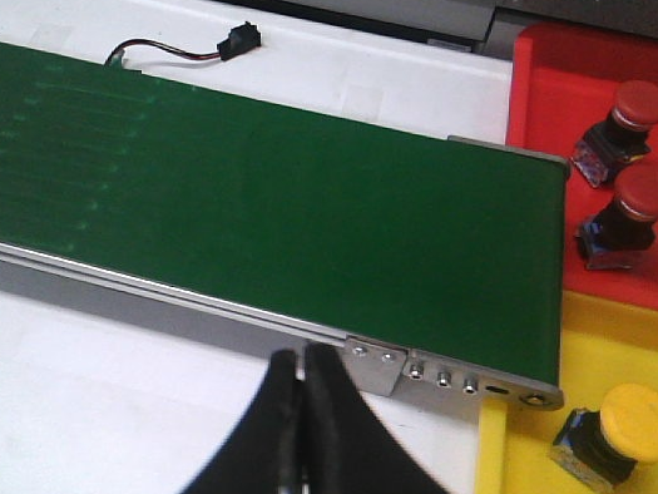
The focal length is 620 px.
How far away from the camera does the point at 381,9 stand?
21.64 inches

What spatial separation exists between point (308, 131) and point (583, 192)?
0.220 meters

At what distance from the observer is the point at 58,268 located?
0.343 metres

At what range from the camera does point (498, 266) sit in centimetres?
35.6

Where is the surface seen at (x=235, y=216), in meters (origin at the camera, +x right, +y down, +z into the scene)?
(-0.055, -0.018, 0.360)

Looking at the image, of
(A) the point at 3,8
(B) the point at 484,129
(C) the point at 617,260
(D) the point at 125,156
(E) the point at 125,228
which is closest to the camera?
(E) the point at 125,228

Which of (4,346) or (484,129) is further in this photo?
(484,129)

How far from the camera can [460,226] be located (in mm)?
368

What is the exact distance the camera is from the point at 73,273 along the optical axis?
1.127 ft

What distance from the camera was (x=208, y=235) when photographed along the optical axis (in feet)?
1.155

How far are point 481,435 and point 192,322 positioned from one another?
0.615ft

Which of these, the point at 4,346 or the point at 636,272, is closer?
the point at 4,346

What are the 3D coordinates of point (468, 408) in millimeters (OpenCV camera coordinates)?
(84, 98, 385)

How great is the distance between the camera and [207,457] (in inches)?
14.06

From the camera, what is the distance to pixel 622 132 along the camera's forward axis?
43.7 cm

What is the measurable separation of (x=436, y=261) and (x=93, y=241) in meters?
0.195

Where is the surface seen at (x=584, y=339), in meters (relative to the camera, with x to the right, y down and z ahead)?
(0.164, 0.059, 0.411)

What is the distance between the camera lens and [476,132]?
1.655 feet

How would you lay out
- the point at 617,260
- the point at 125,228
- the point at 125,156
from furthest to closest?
the point at 617,260 > the point at 125,156 > the point at 125,228

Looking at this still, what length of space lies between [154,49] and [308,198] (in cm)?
25.5

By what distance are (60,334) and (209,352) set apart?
96 mm

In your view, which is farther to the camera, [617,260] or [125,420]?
[617,260]

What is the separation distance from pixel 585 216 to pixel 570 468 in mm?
186
